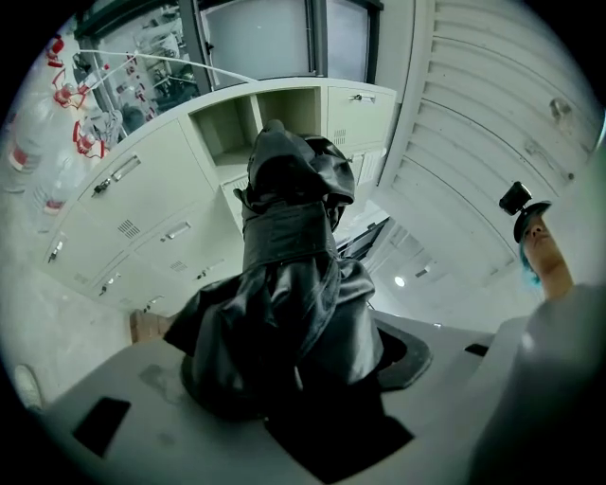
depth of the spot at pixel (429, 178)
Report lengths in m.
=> 1.295 metres
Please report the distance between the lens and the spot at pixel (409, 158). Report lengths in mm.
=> 1395 millimetres
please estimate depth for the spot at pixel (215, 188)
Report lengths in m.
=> 0.422 metres
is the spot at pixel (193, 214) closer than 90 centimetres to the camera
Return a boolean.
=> true
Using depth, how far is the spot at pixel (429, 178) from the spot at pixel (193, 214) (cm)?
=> 216.5 centimetres
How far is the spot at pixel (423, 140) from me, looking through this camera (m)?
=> 1.122 metres
